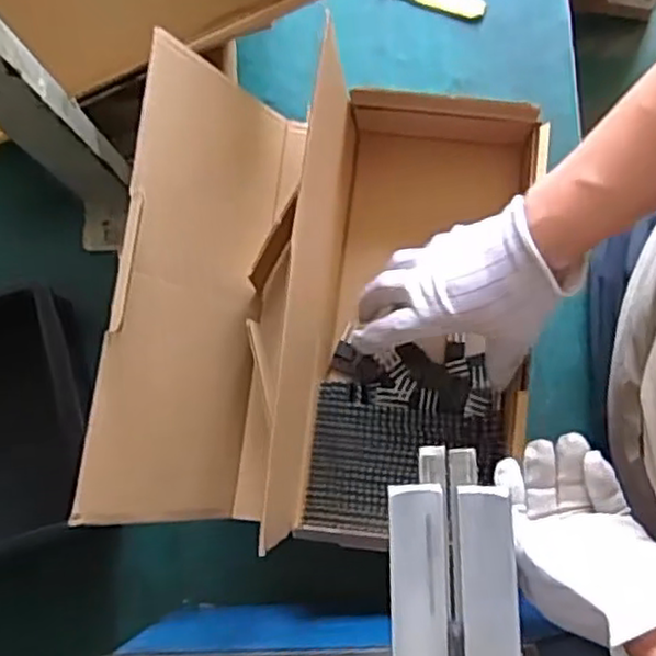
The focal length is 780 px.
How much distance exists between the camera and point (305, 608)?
1.954 ft

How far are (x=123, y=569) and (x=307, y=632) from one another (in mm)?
208

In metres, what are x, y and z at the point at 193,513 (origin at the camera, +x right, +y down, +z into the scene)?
(-0.097, 0.135, 0.574)

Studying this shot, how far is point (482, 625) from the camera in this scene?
349mm

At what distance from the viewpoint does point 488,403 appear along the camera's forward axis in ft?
1.964

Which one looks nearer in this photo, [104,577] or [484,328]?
[484,328]

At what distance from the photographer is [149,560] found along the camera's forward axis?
0.651 m

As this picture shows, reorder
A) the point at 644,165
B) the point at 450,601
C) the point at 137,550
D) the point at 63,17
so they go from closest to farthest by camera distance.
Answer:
the point at 450,601 < the point at 644,165 < the point at 137,550 < the point at 63,17

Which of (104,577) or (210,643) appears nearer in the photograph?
(210,643)

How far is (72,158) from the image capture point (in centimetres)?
63.2

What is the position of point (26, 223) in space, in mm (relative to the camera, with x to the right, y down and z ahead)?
(-278, -97, 736)

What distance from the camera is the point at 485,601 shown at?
350mm

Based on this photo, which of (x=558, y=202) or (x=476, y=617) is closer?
(x=476, y=617)

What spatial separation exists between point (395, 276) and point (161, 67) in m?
0.217

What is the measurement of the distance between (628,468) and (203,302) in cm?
31.7

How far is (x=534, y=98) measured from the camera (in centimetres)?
71.3

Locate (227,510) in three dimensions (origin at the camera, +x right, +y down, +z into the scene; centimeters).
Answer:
(-7.5, 13.7, 59.6)

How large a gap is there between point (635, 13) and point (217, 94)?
1200 mm

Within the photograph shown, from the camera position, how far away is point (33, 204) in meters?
0.737

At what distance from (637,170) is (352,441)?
28.2 cm

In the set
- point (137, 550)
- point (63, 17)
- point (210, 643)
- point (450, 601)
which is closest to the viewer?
point (450, 601)

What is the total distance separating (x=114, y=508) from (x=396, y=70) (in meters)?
0.466

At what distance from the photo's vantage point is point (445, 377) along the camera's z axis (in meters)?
0.611
